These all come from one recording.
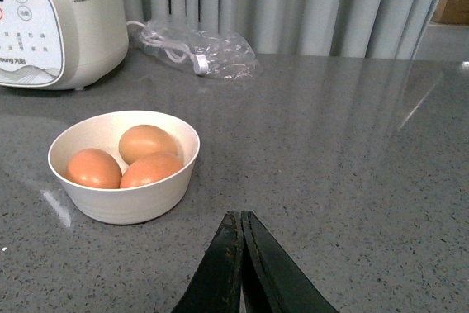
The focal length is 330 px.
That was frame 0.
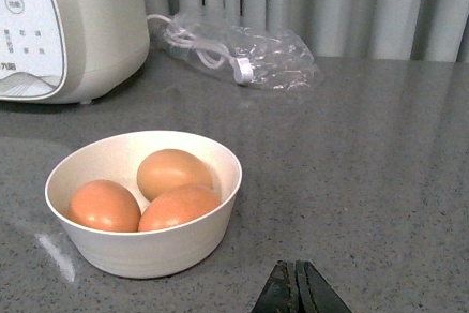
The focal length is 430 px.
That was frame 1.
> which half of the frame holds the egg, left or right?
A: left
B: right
A
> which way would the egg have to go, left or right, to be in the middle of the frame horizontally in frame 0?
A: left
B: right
B
